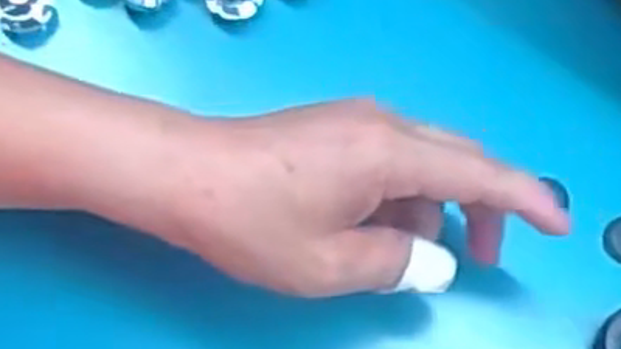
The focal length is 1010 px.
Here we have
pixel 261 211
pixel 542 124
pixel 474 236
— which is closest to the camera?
pixel 261 211

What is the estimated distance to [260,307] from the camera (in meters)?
0.422

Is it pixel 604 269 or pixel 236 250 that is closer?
pixel 236 250

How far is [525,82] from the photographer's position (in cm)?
47.2

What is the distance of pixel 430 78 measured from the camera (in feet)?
1.561

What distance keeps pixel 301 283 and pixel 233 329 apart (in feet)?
0.233

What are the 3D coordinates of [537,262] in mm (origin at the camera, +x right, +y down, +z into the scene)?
(99, 38, 438)

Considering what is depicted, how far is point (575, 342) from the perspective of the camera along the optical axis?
1.417 ft

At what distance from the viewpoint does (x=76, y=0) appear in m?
0.477

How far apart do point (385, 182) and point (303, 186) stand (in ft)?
0.095

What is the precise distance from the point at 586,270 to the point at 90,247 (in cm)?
20.9

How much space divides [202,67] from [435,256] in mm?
155

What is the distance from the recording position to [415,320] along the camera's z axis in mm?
428

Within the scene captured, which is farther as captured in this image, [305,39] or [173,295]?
[305,39]

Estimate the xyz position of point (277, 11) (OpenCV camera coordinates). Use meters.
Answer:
(-0.016, -0.077, 0.477)

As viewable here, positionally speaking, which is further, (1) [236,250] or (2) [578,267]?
(2) [578,267]

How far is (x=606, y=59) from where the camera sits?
473mm

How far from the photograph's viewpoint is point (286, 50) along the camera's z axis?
0.474 m

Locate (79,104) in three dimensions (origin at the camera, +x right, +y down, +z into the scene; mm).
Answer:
(-83, -25, 370)

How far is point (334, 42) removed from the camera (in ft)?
1.571

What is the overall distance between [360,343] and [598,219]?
0.385ft

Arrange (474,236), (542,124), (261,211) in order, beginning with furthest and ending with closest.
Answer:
(542,124) → (474,236) → (261,211)

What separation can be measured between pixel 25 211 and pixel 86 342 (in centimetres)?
5.8
